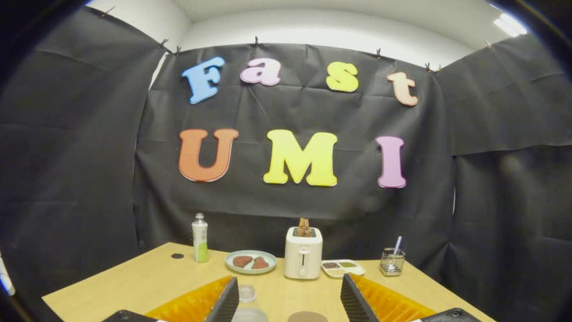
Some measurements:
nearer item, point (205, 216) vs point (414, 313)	Point (414, 313).
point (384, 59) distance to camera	1144 mm.
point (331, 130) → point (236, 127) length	475 mm.
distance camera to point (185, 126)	1039 mm.
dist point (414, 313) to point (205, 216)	981 mm.
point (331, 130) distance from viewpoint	1032 mm.
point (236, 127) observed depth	1040 mm.
